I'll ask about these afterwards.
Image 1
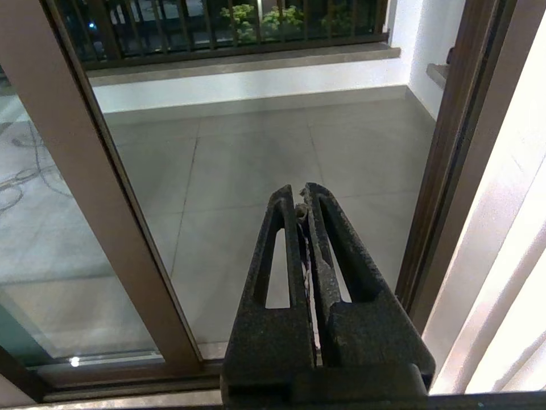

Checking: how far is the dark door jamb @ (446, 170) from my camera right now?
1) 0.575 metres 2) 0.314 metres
1) 0.575 metres
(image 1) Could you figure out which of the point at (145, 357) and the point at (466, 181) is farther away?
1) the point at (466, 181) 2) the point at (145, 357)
2) the point at (145, 357)
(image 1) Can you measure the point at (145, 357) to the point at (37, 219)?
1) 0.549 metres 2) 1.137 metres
1) 0.549 metres
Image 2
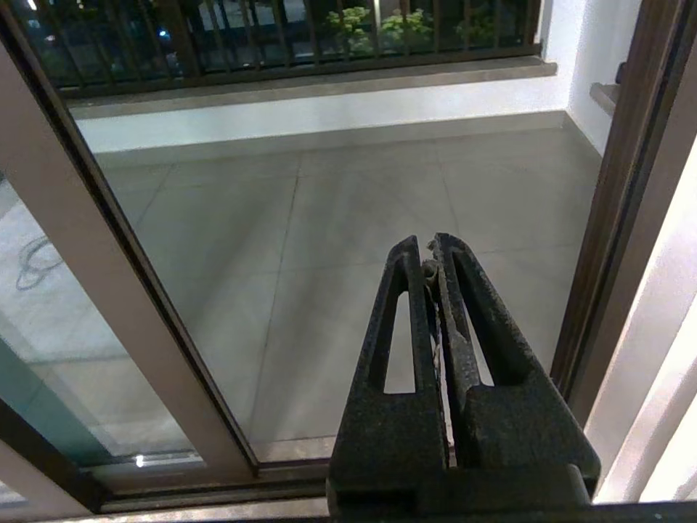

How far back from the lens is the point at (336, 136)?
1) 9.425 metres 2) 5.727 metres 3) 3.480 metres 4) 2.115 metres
4) 2.115 metres
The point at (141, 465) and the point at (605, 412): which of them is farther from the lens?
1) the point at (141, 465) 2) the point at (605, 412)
1) the point at (141, 465)
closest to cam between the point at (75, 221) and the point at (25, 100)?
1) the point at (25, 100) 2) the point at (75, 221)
1) the point at (25, 100)
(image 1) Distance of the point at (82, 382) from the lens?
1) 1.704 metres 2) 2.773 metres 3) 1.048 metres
3) 1.048 metres
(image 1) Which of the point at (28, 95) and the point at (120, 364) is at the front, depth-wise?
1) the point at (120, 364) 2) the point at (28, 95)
2) the point at (28, 95)
